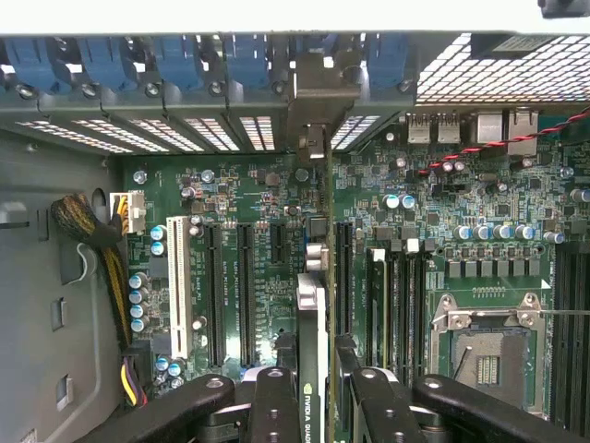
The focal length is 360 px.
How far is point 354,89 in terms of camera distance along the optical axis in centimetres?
11.6

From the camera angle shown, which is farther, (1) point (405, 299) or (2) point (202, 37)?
(1) point (405, 299)

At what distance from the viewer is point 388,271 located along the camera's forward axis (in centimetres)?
22.9

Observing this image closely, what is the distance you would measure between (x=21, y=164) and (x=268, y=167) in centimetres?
12.5

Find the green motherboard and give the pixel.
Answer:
[250,185]

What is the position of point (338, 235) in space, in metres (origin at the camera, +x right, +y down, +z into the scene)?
(0.027, 0.009, 0.226)

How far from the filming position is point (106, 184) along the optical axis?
21.7 centimetres

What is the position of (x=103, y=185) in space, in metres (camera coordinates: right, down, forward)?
(-0.113, -0.021, 0.213)

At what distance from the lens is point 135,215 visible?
0.677ft

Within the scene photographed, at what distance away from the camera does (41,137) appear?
147 mm

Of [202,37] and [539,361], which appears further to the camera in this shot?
[539,361]

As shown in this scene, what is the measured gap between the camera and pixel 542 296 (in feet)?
0.77

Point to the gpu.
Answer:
(313, 305)

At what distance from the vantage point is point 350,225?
224mm

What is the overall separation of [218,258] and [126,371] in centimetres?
8.1

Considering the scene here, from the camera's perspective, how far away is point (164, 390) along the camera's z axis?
0.23m

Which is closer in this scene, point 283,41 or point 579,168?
point 283,41

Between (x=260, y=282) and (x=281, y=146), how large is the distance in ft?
0.28

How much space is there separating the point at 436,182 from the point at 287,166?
0.10 metres
